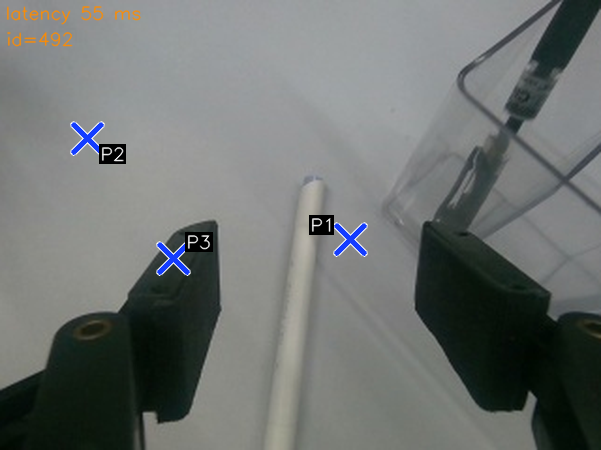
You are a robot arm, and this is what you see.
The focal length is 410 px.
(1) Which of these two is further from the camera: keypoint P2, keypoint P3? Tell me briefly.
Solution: Keypoint P2, it's more distant.
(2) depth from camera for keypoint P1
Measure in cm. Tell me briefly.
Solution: Maybe 21.5 centimetres.
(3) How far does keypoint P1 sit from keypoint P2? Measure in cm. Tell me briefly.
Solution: I'd say 15.8 centimetres.
